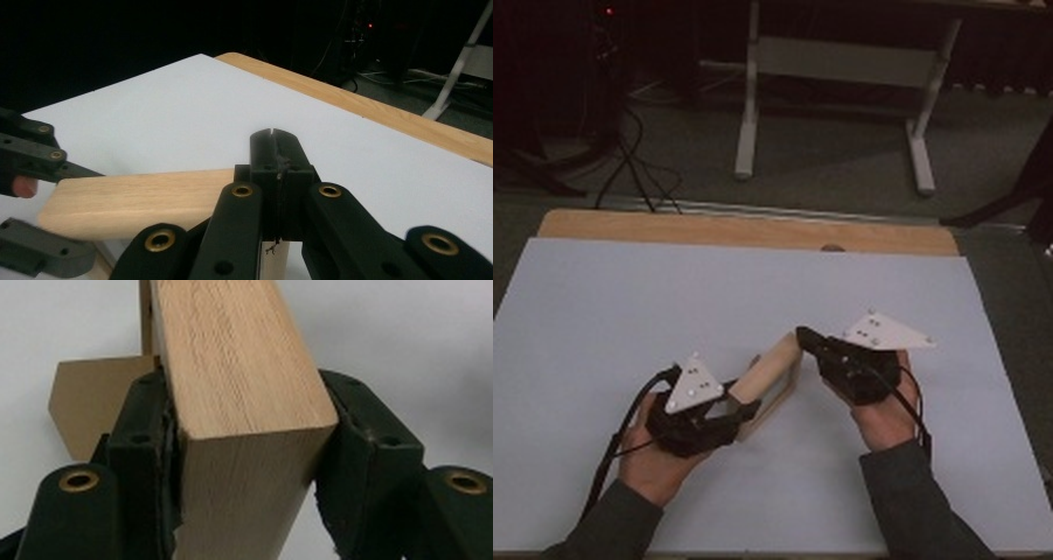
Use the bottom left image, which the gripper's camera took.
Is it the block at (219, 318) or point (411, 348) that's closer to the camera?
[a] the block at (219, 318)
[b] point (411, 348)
a
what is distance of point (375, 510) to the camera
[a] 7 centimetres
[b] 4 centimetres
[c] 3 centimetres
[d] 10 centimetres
a
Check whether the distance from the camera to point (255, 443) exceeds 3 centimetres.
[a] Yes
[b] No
a
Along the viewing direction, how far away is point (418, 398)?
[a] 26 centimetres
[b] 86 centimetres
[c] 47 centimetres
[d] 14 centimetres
a
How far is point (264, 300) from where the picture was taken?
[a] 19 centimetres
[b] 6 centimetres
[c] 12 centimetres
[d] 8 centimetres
d
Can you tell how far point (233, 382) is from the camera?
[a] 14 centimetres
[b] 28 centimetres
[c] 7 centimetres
c
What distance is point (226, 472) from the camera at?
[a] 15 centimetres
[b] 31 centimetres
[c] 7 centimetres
c
